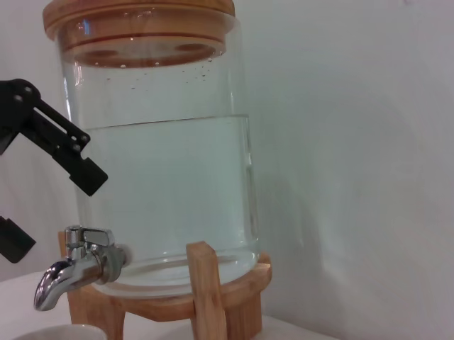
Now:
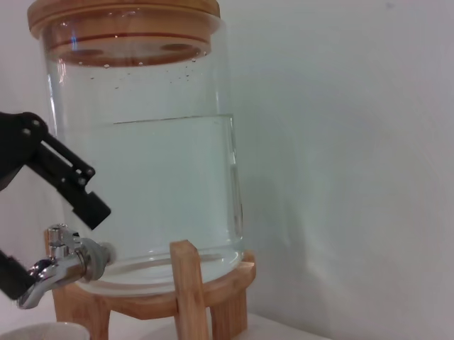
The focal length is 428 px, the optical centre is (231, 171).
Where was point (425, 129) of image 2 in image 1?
[444, 128]
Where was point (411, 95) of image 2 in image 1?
[430, 93]
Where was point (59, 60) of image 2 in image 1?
[75, 63]
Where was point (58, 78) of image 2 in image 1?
[74, 81]
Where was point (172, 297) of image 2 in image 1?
[189, 299]
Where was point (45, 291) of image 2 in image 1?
[62, 293]
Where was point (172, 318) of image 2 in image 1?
[189, 320]
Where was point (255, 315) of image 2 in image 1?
[270, 317]
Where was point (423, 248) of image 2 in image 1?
[443, 249]
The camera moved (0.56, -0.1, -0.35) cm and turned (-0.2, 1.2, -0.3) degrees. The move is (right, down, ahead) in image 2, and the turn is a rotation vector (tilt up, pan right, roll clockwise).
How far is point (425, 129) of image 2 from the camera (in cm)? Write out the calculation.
Same point in image 1: (444, 128)
Lens distortion: small
With the camera's turn undone = (444, 128) rotated by (0.2, -1.2, 0.3) degrees = (433, 128)
Shift in x = 433 − 425 = 8 px, too small to triangulate
Depth ≈ 35.6 cm
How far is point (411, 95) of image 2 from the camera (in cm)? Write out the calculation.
Same point in image 1: (430, 93)
Lens distortion: small
With the camera's turn undone = (430, 93) rotated by (0.2, -1.2, 0.3) degrees = (420, 93)
Shift in x = 420 − 411 = 9 px, too small to triangulate
Depth ≈ 35.9 cm
